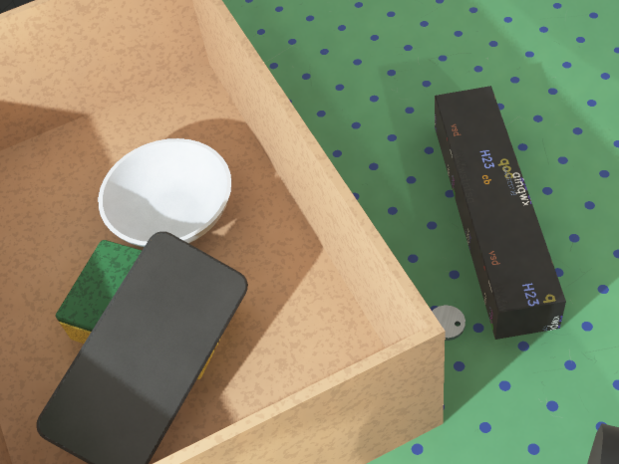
The range from the camera to the point at (54,305) is 65.3 cm.
From the camera's viewpoint, the farther of the point at (400,420) and the point at (329,261) is the point at (329,261).
Relative to the camera, the box at (497,215) sits at a depth of 61.5 cm.
